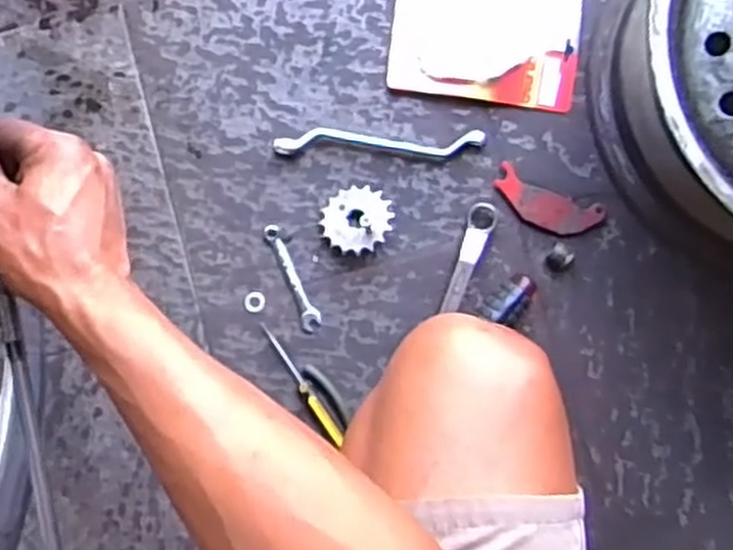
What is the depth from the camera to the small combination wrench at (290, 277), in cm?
72.8
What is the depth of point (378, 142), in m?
0.72
